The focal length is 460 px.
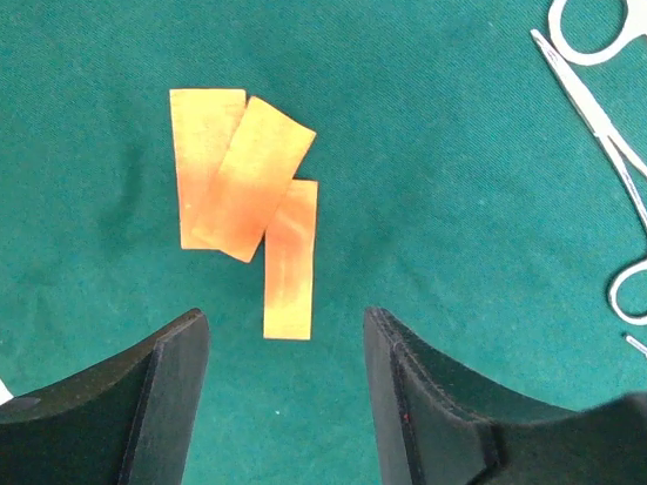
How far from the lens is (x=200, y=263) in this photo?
0.175 meters

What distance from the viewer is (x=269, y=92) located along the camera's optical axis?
0.505ft

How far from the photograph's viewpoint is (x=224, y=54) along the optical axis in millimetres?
149

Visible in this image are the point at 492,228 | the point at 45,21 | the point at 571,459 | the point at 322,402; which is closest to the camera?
the point at 571,459

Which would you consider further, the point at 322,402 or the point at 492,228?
the point at 322,402

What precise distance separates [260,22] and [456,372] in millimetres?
119

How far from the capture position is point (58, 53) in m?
0.147

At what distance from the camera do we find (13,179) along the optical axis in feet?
0.525

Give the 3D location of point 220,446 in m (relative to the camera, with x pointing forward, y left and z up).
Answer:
(0.208, 0.048, -0.095)

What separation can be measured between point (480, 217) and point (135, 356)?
5.10 inches

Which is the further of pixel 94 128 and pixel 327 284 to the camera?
pixel 327 284

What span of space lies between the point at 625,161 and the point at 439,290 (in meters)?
0.080

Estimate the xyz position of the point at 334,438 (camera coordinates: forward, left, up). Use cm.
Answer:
(20.9, -0.5, -9.1)

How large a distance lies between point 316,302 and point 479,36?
0.358ft

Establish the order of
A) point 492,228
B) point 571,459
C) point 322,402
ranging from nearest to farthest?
point 571,459 < point 492,228 < point 322,402

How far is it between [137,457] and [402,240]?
0.397 ft

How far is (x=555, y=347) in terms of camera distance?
0.642 ft

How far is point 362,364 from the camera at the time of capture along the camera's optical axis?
0.195 metres

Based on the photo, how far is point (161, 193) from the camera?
0.541ft

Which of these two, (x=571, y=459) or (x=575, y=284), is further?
(x=575, y=284)

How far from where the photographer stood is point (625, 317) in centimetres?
19.0

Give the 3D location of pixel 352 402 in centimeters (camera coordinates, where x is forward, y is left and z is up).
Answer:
(20.2, -1.3, -7.1)

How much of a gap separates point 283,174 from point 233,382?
94 mm
